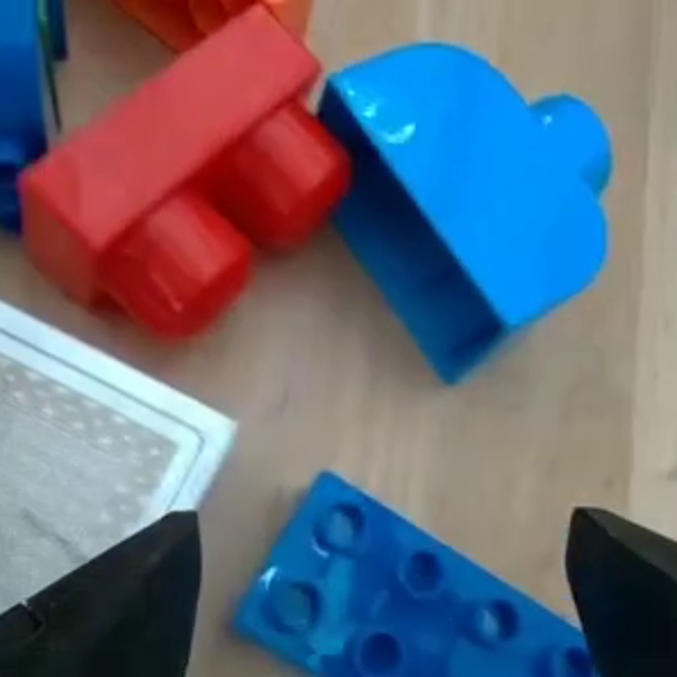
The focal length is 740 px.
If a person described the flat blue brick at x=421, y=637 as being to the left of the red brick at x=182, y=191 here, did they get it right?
No.

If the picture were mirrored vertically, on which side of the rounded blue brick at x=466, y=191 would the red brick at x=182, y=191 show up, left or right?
Left.

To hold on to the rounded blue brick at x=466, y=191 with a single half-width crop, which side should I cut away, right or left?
Left.

